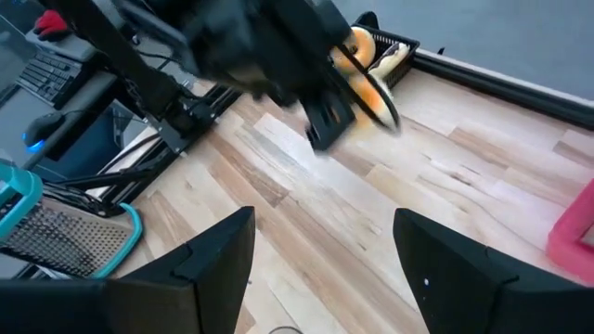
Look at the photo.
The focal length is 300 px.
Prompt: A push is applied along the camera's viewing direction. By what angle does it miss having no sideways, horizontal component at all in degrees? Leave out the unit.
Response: 38

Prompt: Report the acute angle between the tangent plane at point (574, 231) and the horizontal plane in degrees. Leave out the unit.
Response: 45

